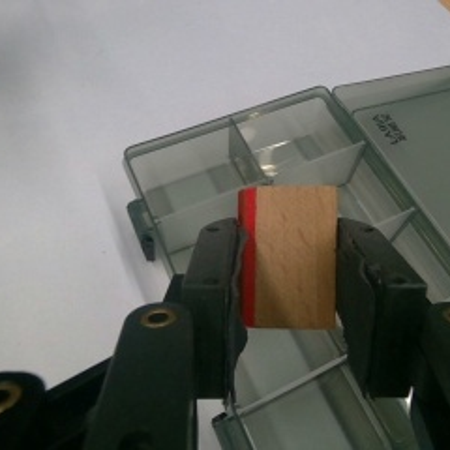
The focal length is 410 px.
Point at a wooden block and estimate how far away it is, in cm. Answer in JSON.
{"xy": [287, 212], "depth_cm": 9.0}
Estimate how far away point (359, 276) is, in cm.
7.9
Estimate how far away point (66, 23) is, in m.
0.33
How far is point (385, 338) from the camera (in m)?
0.07
